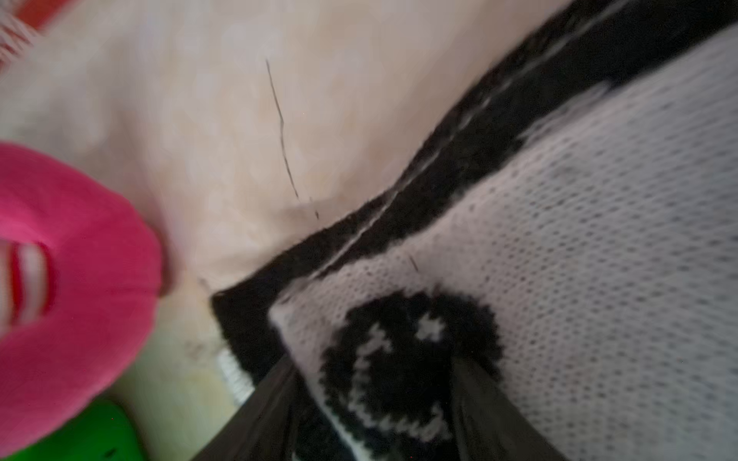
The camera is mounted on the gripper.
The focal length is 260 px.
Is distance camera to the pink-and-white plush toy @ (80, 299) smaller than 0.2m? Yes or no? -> Yes
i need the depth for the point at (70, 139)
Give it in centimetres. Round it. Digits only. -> 19
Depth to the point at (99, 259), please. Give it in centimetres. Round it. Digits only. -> 13
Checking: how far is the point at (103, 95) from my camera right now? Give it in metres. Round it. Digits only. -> 0.18
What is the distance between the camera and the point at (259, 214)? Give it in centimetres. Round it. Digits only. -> 14
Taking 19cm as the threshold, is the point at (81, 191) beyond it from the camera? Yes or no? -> No
